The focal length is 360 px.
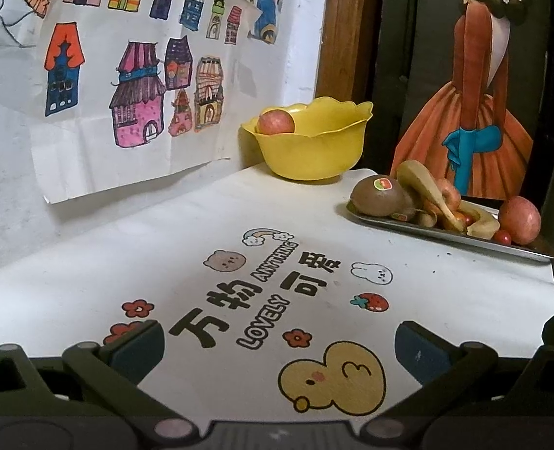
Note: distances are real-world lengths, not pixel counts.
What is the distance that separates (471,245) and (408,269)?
13.8cm

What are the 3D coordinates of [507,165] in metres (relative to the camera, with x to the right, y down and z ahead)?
(0.803, -0.214, 1.061)

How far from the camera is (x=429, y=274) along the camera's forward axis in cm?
33.0

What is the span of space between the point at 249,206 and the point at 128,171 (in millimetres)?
158

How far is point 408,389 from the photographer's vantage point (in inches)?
7.32

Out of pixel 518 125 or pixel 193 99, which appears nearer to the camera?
pixel 193 99

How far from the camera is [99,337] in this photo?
0.630ft

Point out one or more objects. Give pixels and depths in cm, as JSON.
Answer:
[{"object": "stickered kiwi", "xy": [378, 196], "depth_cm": 40.8}, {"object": "yellow scalloped bowl", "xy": [309, 142], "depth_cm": 51.3}, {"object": "metal tray", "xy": [447, 234], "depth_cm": 39.3}, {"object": "white table mat", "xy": [228, 239], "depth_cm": 34.9}]

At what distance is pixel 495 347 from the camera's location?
0.226 meters

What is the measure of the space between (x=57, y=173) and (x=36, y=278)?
0.089 m

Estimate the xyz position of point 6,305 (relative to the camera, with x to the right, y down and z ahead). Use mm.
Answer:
(-188, 54, 193)

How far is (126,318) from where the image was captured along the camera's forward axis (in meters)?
0.214

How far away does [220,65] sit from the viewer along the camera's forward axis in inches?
18.65

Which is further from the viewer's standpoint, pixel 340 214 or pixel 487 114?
pixel 487 114

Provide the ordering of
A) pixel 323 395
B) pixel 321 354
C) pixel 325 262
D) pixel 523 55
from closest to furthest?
pixel 323 395 < pixel 321 354 < pixel 325 262 < pixel 523 55

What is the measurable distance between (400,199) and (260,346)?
282mm

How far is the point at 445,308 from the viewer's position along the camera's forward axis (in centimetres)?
27.6

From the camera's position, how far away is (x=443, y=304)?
0.282 m
